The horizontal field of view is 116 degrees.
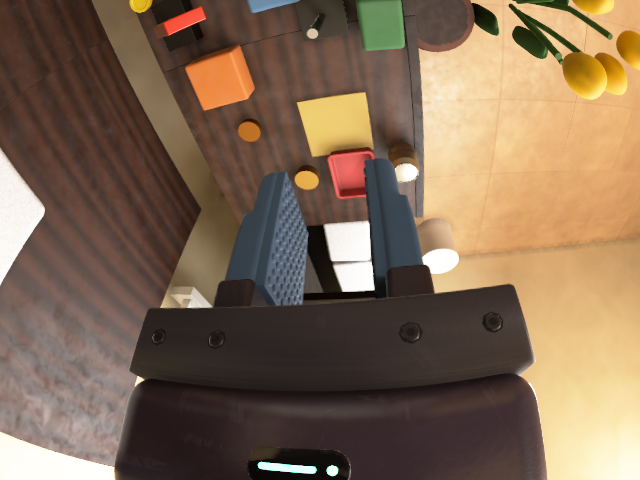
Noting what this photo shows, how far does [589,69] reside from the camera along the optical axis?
0.39 metres

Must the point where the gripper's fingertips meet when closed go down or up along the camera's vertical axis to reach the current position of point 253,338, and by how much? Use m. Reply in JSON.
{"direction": "down", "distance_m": 0.038}

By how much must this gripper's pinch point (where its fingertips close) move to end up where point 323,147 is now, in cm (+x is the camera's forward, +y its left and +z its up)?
(59.5, -0.3, 20.2)

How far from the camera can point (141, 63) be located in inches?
39.95

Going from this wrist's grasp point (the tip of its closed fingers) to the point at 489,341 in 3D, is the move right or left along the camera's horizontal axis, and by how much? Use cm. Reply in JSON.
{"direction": "right", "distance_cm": 2.9}

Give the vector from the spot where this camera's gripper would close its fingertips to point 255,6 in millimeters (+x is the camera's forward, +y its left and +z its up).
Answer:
(292, 114, 376)

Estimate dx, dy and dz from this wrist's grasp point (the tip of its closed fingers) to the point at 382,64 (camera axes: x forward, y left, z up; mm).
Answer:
(430, -120, 337)

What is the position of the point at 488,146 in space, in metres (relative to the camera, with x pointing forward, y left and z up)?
(1.570, -0.959, 0.532)

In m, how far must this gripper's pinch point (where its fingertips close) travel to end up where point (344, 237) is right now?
1.21

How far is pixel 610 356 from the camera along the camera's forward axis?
1.43 metres

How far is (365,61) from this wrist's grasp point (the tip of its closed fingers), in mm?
555

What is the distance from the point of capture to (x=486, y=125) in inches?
57.99

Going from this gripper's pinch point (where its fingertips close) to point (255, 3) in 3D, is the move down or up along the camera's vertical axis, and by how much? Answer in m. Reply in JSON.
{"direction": "up", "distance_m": 0.379}

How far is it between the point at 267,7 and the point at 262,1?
14mm

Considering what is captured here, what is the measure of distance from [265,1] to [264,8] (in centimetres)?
1.3

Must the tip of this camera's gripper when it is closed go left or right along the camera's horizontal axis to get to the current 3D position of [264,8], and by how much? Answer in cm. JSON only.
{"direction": "left", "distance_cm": 9.9}

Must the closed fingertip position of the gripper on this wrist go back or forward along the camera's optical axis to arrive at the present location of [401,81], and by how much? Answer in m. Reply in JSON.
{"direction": "forward", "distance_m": 0.453}

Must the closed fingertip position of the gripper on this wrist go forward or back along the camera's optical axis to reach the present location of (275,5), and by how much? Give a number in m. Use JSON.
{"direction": "forward", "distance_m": 0.292}

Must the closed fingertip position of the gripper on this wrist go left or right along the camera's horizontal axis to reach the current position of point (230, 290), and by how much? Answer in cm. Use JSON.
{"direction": "left", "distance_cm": 3.0}

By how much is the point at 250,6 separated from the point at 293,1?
0.242 feet
